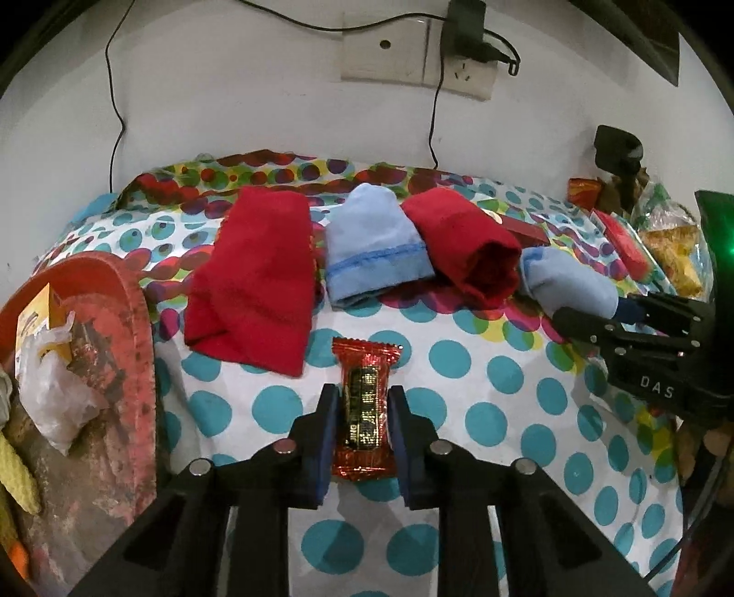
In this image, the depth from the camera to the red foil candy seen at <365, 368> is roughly 12.1 cm.
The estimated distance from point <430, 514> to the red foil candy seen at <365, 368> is 7.1 cm.
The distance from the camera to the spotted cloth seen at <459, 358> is 14.7 cm.
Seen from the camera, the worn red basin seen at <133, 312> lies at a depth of 10.5 cm.
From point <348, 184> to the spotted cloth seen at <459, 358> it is 21.7 cm.
